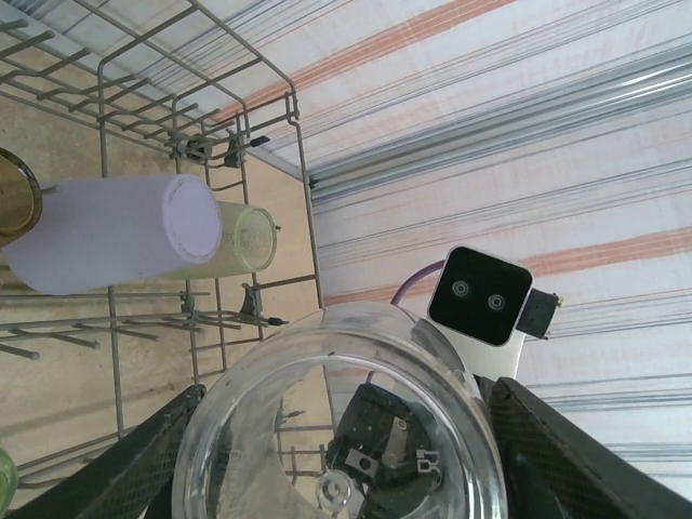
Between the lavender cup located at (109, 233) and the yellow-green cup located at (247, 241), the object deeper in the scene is the yellow-green cup.
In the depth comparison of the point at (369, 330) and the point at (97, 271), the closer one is the point at (369, 330).
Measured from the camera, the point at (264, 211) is 37.7 centimetres away.
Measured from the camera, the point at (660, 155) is 64.4 centimetres away.
